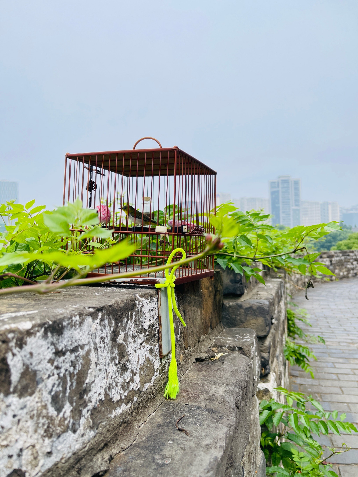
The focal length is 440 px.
(1) Give an estimate of the distance between the point at column 74, row 362 and the cage roof at column 144, row 162.
Solution: About 51.4 cm.
(2) Give an estimate of the distance between the point at column 31, row 333 and the neon green rope at column 172, row 304.
Solution: About 35.5 cm.
(3) Give an estimate of the distance between the point at column 85, row 382 and the point at column 109, row 397.
Solution: About 6.6 cm.
(4) The cage roof at column 144, row 162 vs the point at column 109, row 397, which is nearer the lens?
Solution: The point at column 109, row 397 is closer to the camera.
(5) How much distance separates the camera from the neon green rope at column 172, row 304?
Solution: It's about 90.2 cm away.
(6) Less than 40 cm between the lens and the point at column 74, row 362? Return a boolean.
Solution: false
